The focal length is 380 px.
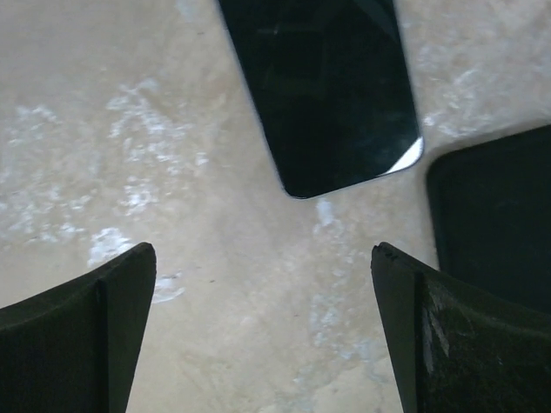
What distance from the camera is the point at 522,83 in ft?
0.572

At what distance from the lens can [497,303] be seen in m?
0.088

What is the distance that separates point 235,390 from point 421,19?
244 mm

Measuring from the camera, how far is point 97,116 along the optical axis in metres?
0.185

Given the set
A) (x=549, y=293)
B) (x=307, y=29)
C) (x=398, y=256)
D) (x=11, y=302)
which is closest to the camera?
(x=398, y=256)

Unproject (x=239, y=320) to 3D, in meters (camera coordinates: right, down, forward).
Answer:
(-0.022, 0.070, 0.232)

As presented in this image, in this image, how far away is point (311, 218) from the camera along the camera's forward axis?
0.204 m

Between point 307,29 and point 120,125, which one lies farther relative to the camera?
point 120,125

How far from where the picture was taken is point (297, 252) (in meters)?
0.212

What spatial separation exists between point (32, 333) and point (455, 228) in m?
0.189

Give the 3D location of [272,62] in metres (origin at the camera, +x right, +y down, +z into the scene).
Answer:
(-0.002, -0.063, 0.165)

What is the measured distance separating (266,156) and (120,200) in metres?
0.083

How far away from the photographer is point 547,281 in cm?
20.7

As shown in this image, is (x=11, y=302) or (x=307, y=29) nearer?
(x=307, y=29)

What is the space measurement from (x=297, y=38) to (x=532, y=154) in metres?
0.123

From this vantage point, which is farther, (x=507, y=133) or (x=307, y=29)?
(x=507, y=133)

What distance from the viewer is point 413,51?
170 mm

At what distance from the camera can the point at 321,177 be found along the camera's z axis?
0.184m

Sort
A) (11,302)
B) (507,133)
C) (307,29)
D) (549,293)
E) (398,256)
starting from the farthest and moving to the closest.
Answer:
(11,302), (549,293), (507,133), (307,29), (398,256)

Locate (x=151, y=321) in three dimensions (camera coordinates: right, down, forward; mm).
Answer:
(-78, 72, 234)

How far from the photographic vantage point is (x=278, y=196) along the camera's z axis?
0.199 metres

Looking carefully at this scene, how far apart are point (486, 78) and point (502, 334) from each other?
0.145 metres

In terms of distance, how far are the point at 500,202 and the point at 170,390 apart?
0.778 feet
